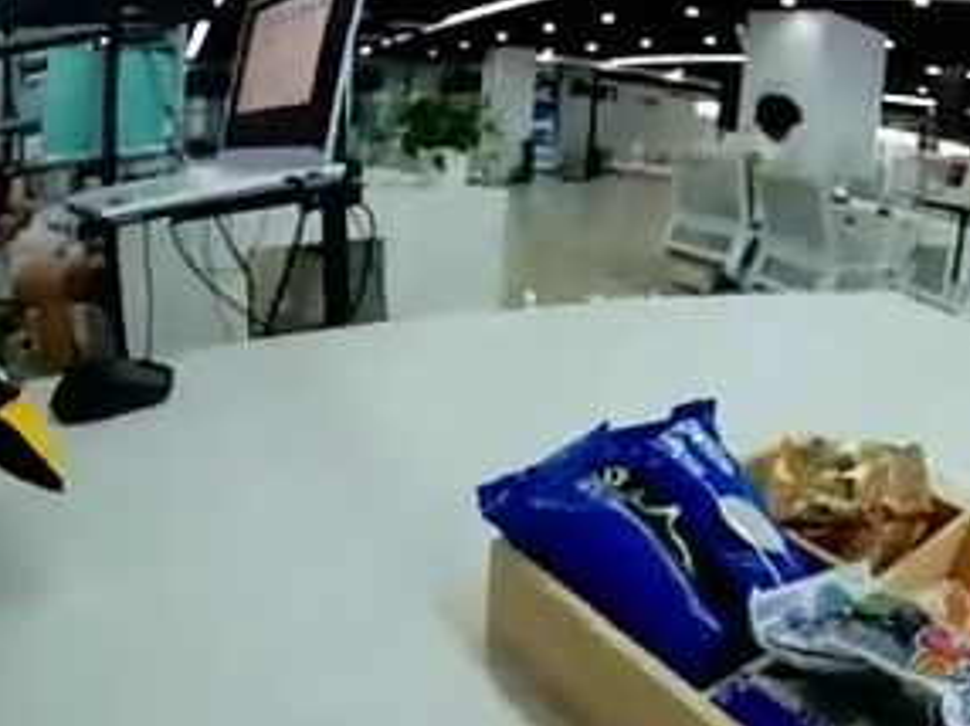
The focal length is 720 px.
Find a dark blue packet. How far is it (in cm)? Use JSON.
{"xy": [578, 510], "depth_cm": 23.7}
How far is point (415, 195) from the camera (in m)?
1.858
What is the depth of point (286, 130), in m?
0.693
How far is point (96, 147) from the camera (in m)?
1.184
